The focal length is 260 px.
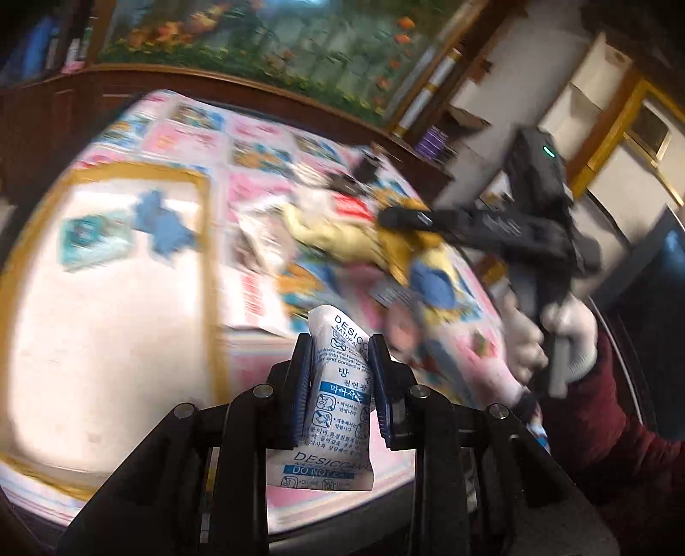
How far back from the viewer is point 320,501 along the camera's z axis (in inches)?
5.62

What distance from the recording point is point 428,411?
0.218 feet

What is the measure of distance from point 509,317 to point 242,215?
299 mm

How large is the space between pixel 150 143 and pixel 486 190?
59.32 inches

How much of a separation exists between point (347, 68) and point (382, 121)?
0.406 metres

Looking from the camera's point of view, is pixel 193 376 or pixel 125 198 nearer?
pixel 193 376

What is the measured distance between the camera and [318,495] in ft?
0.479

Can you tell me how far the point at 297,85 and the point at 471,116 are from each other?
1.187 metres

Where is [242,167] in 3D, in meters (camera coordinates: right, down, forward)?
(-0.157, -0.180, 0.377)

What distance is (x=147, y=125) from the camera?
31.7 centimetres

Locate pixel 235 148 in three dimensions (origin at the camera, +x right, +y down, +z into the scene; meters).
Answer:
(-0.188, -0.237, 0.409)

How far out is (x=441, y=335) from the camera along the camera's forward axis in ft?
1.132

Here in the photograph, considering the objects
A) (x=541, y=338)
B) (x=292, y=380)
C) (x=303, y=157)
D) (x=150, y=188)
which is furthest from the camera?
(x=303, y=157)

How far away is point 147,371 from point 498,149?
1.983 m

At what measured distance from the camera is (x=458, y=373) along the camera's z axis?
309 millimetres

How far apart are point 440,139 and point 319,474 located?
175.8 centimetres

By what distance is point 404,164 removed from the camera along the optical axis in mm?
1529

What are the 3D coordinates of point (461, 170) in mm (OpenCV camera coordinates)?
(878, -791, 1638)

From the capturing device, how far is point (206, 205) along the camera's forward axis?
0.229m

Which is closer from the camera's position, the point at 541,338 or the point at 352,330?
the point at 352,330

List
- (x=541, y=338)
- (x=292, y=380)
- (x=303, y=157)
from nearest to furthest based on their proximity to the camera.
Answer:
(x=292, y=380)
(x=541, y=338)
(x=303, y=157)

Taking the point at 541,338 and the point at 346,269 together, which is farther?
the point at 346,269

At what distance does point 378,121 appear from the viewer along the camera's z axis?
1.379m
